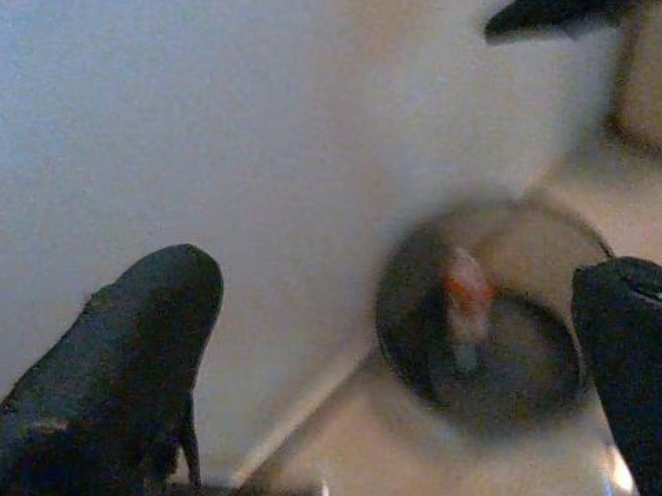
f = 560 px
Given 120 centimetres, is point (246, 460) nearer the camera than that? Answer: yes
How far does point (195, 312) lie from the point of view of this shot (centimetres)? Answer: 9.1 centimetres
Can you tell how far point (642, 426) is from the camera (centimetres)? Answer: 8.0 centimetres
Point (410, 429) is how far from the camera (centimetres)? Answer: 82.3 centimetres
